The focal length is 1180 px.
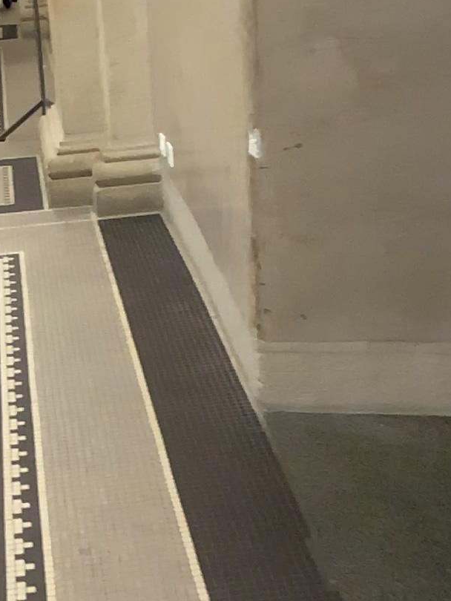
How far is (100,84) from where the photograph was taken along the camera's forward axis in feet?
15.2

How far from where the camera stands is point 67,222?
4595mm

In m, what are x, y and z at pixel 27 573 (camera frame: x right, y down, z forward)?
(-0.41, 0.57, 2.49)

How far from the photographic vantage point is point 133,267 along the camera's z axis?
13.4 feet

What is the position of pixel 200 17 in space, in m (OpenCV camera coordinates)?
(-0.07, -0.78, 3.24)

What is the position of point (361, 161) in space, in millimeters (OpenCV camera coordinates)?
(325, -332, 2845)

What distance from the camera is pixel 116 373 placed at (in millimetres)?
3336

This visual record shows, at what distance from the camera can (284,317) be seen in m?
3.03

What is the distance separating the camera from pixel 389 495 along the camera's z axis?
273 centimetres

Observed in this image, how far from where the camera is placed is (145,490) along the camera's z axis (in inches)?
110

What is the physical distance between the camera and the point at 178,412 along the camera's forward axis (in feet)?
10.2

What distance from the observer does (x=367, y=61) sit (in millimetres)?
2748
